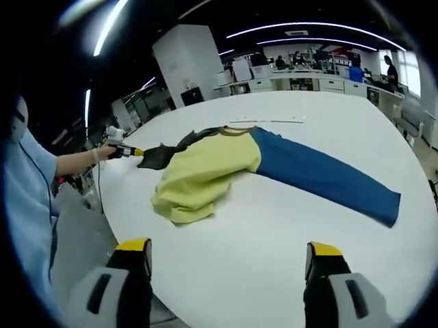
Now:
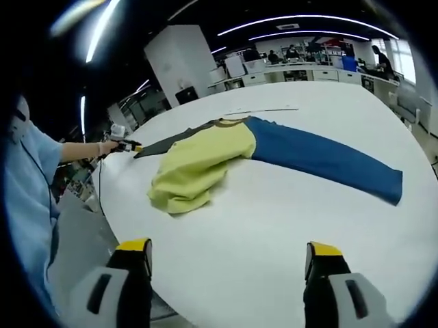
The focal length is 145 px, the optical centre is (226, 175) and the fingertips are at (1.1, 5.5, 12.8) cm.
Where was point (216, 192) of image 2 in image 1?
[219, 204]
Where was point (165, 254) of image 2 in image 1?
[167, 261]
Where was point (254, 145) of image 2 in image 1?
[259, 159]
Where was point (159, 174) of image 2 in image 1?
[163, 181]
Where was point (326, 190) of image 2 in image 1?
[326, 210]
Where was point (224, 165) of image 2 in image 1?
[229, 177]
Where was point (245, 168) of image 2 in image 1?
[249, 182]
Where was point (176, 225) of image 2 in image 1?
[178, 234]
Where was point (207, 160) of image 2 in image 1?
[212, 171]
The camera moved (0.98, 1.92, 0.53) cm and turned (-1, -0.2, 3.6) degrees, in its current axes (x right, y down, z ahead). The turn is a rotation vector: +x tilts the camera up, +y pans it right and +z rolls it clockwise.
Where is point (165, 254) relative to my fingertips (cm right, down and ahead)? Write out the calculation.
In image 1: (167, 261)
Lens distortion: too large to triangulate
Depth: about 18.5 cm
Right of the camera: about -9.4 cm
Down from the camera: about 12.3 cm
Offset = (right, down, depth) - fingertips = (-9.4, 12.3, 18.5) - (1.1, 5.5, 12.8) = (-10.5, 6.8, 5.7) cm
Between the fingers? no
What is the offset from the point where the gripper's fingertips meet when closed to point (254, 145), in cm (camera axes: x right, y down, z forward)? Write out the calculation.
In image 1: (259, 159)
Lens distortion: small
Without the rotation = (259, 159) rotated by (1, 0.2, -3.6) degrees = (258, 154)
Disparity in y = 154 - 145 = 9 px, too small to triangulate
Depth: about 29.9 cm
Right of the camera: about 6.1 cm
Down from the camera: about -6.2 cm
Offset = (right, down, depth) - fingertips = (6.1, -6.2, 29.9) - (1.1, 5.5, 12.8) = (5.0, -11.7, 17.1) cm
Between the fingers? no
